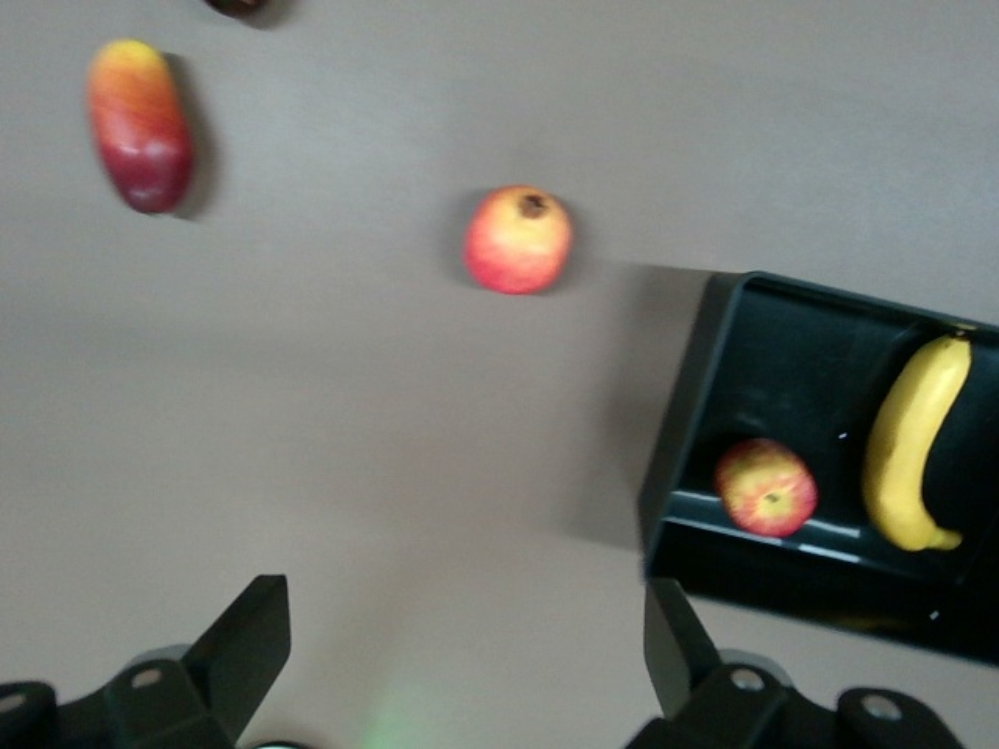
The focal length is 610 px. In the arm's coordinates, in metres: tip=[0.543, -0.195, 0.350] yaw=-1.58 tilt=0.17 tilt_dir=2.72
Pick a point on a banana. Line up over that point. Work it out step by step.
Banana: at (913, 445)
Spot straight below the gripper: (520, 353)
Offset right in the picture ~ 0.310 m
Offset up in the picture ~ -0.066 m
Picture right, in the arm's axes = (cos(yaw), sin(yaw)) = (cos(-1.58), sin(-1.58)) = (-0.009, -1.000)
Picture up, in the arm's axes = (-sin(yaw), cos(yaw)) = (1.000, -0.009)
Move = offset right * picture right + offset up * picture up = 0.310 * (-0.009, -1.000) + (-0.066) * (1.000, -0.009) = (-0.069, -0.309) m
Target = tip + move = (0.543, -0.195) + (-0.069, -0.309) = (0.474, -0.504) m
Distance to move = sqrt((-0.069)**2 + (-0.309)**2) = 0.317 m
Already lined up (within 0.02 m)? 0.317 >= 0.02, so no
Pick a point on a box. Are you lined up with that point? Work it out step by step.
Box: at (687, 406)
Spot straight below the gripper: (520, 353)
Offset right in the picture ~ 0.125 m
Offset up in the picture ~ -0.026 m
Picture right, in the arm's axes = (cos(yaw), sin(yaw)) = (cos(-1.58), sin(-1.58)) = (-0.009, -1.000)
Picture up, in the arm's axes = (-sin(yaw), cos(yaw)) = (1.000, -0.009)
Move = offset right * picture right + offset up * picture up = 0.125 * (-0.009, -1.000) + (-0.026) * (1.000, -0.009) = (-0.027, -0.125) m
Target = tip + move = (0.543, -0.195) + (-0.027, -0.125) = (0.516, -0.320) m
Distance to move = sqrt((-0.027)**2 + (-0.125)**2) = 0.128 m
Lined up (within 0.02 m)? 0.128 >= 0.02, so no
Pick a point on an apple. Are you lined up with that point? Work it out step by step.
Apple: at (765, 489)
Spot straight below the gripper: (520, 353)
Offset right in the picture ~ 0.189 m
Offset up in the picture ~ -0.093 m
Picture right, in the arm's axes = (cos(yaw), sin(yaw)) = (cos(-1.58), sin(-1.58)) = (-0.009, -1.000)
Picture up, in the arm's axes = (-sin(yaw), cos(yaw)) = (1.000, -0.009)
Move = offset right * picture right + offset up * picture up = 0.189 * (-0.009, -1.000) + (-0.093) * (1.000, -0.009) = (-0.095, -0.188) m
Target = tip + move = (0.543, -0.195) + (-0.095, -0.188) = (0.448, -0.383) m
Distance to move = sqrt((-0.095)**2 + (-0.188)**2) = 0.211 m
Lined up (within 0.02 m)? 0.211 >= 0.02, so no
